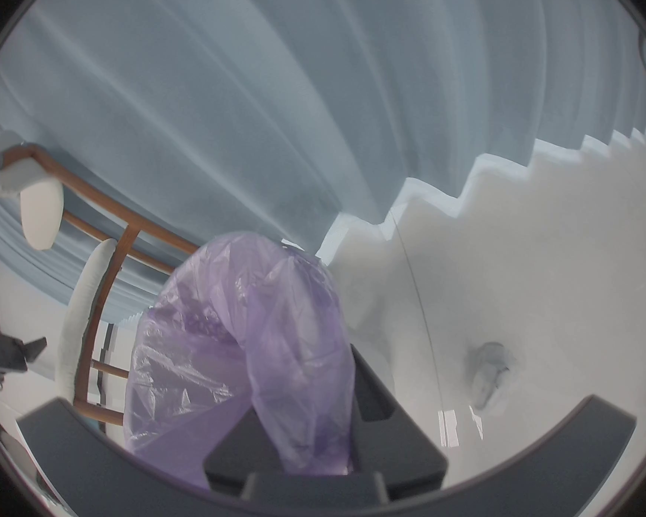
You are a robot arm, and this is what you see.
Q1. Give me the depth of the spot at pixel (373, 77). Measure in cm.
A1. Its depth is about 23.3 centimetres.

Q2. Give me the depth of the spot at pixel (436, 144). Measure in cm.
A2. Its depth is about 28.9 centimetres.

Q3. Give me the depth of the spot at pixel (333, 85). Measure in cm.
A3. Its depth is about 19.7 centimetres.

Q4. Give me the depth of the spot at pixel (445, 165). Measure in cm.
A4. Its depth is about 31.5 centimetres.

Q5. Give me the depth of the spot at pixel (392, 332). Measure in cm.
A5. Its depth is about 35.3 centimetres.

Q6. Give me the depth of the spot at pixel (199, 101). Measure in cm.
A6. Its depth is about 18.7 centimetres.

